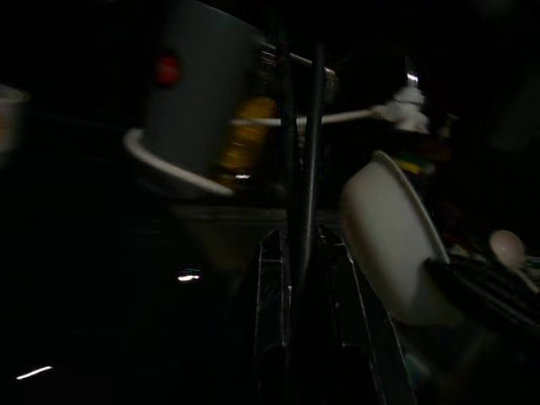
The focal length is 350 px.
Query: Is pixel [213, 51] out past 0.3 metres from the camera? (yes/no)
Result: Yes.
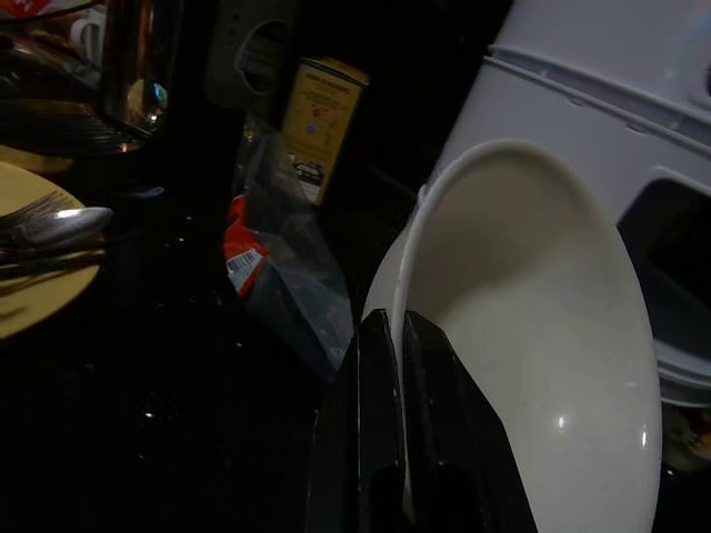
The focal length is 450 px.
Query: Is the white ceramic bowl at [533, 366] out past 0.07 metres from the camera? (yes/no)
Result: Yes.
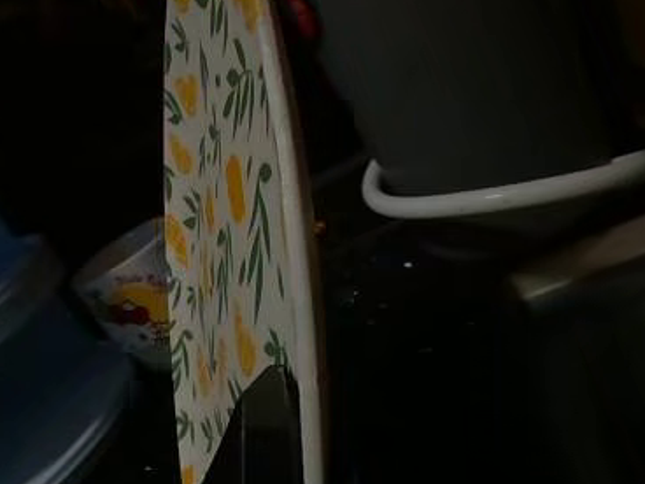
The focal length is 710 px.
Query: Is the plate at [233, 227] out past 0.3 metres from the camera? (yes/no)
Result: No.
